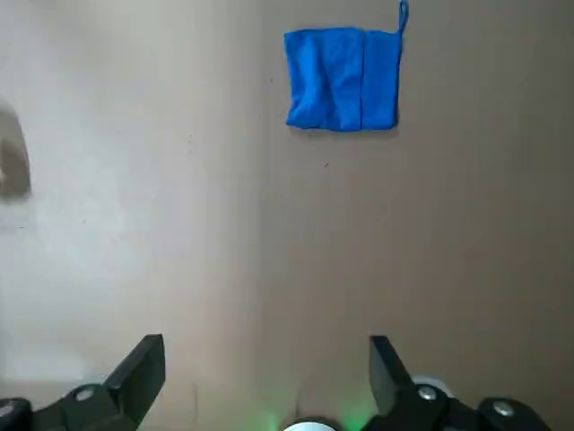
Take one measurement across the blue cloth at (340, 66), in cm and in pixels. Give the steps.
Actual span ≈ 16.6 cm
Opposite edges: (288, 67), (398, 65)
Span in the image = √((398 - 288)² + (67 - 65)²) = 110 px
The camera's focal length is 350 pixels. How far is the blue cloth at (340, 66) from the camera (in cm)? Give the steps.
Depth = focal length · actual span / span in the image = 350 · 16.6 / 110 = 52.8 cm
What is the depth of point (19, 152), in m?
0.575
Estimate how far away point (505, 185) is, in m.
0.570
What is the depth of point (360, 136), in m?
0.557
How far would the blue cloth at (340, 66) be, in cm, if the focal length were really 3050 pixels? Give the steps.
Depth = focal length · actual span / span in the image = 3050 · 16.6 / 110 = 460.3 cm
